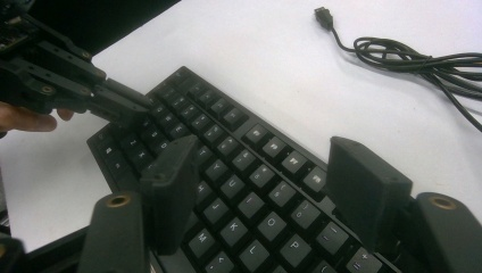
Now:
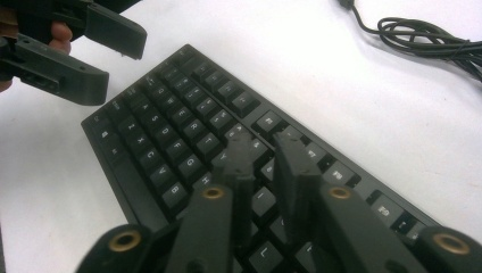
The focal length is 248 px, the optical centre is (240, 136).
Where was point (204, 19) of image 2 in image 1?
[198, 43]
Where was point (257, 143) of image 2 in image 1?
[246, 154]
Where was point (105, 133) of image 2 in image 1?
[109, 149]
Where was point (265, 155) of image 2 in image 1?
[253, 163]
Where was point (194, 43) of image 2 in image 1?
[190, 64]
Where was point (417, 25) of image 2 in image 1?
[388, 44]
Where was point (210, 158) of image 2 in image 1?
[204, 169]
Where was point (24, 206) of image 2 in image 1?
[34, 220]
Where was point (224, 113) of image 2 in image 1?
[216, 127]
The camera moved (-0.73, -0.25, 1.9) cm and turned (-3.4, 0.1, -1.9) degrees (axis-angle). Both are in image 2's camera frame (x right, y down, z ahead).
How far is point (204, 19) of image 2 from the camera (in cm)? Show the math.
Match in image 1: (198, 43)
Lens distortion: small
With the camera's turn undone = (198, 43) rotated by (3.4, -0.1, 1.9) degrees = (200, 24)
Disparity in y = 24 − 19 = 5 px, too small to triangulate
Estimated depth ≈ 30.2 cm
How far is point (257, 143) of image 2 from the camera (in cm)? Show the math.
Match in image 1: (246, 154)
Lens distortion: small
With the camera's turn undone = (246, 154) rotated by (3.4, -0.1, 1.9) degrees = (245, 139)
Disparity in x = 245 − 257 = -12 px
Pixels from centre = 245 − 240 = 5 px
Depth = (focal length × move right − pixels from centre × move ahead) / disparity = (248 × (-0.73) − 5 × 1.9) / (-12) = (-181.04 − 9.5) / (-12) = -190.54 / (-12) = 15.9 cm
